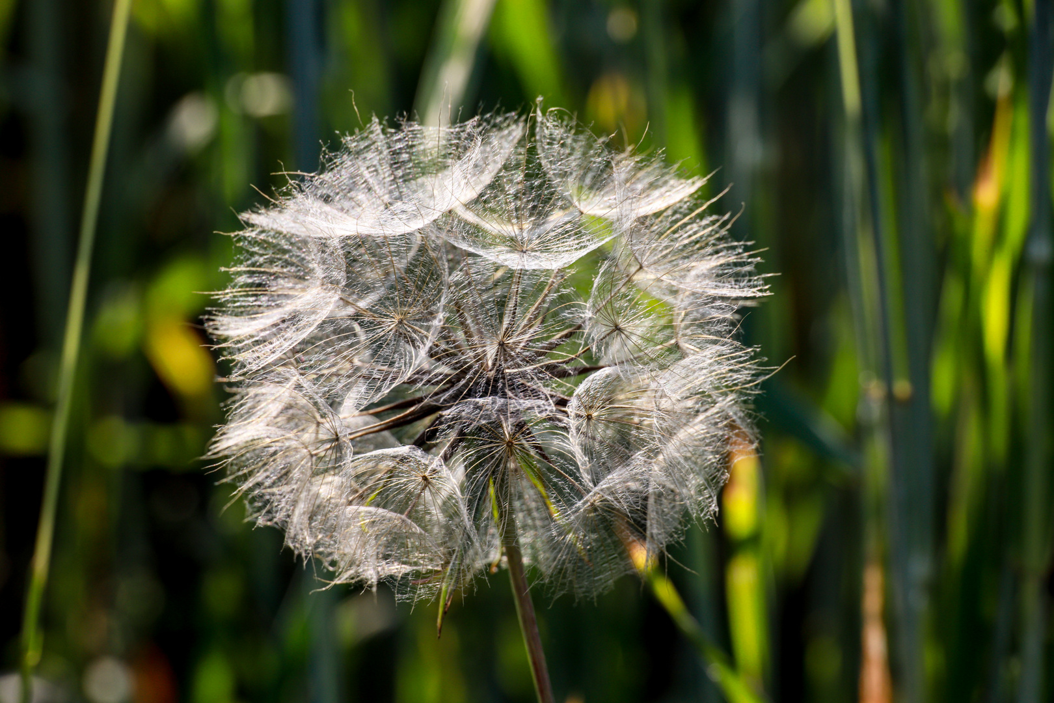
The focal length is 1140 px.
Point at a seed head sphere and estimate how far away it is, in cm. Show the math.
Location: (482, 357)
Edges: (229, 381), (760, 293)
Size in the image = sqrt((760 - 229)^2 + (381 - 293)^2) = 538 px
True size ≈ 8.0 cm
Distance from the camera = focal length * true size / size in the image = 1140 * 8.0 / 538 = 17.0 cm
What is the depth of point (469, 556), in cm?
16.1
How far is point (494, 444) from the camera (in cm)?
16.2
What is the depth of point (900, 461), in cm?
20.5
